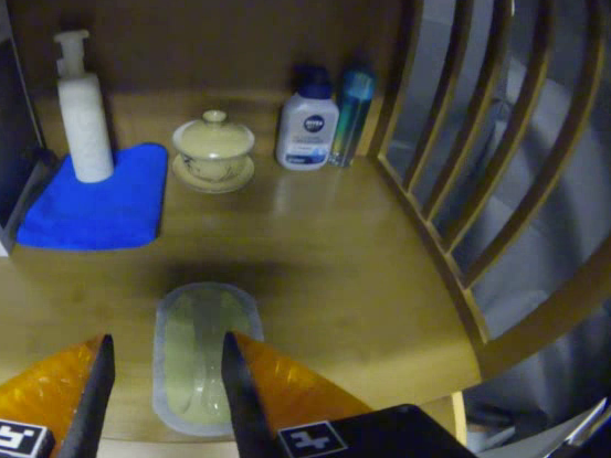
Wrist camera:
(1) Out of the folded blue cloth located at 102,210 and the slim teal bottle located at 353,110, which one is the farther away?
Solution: slim teal bottle
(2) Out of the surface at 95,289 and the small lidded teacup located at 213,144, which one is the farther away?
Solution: small lidded teacup located at 213,144
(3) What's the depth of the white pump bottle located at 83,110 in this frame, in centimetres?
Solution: 27
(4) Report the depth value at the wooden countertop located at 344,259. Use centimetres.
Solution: 34
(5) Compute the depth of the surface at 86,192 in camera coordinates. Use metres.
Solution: 0.31
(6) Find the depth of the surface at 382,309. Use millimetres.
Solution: 302
